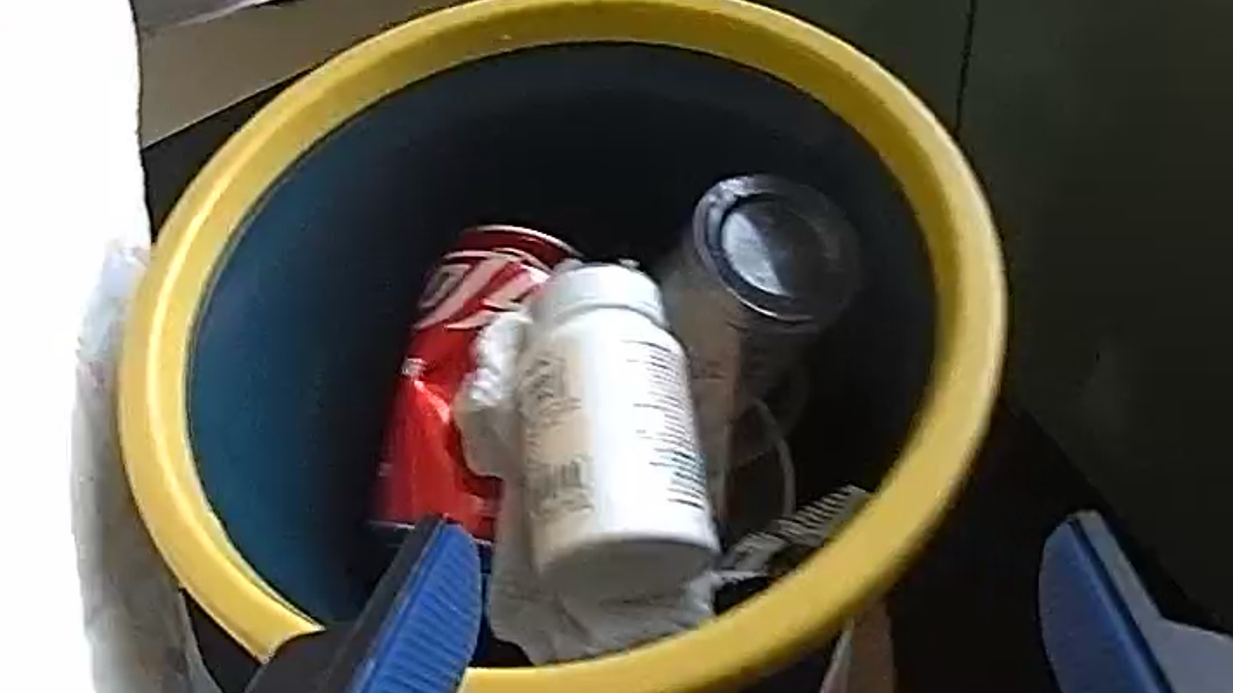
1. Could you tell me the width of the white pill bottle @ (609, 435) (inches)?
1.7 in.
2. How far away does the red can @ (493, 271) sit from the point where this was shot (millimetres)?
318 mm.
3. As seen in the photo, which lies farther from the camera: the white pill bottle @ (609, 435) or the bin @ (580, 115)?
The bin.
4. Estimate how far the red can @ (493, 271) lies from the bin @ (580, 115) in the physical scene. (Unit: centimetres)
5.6 cm.
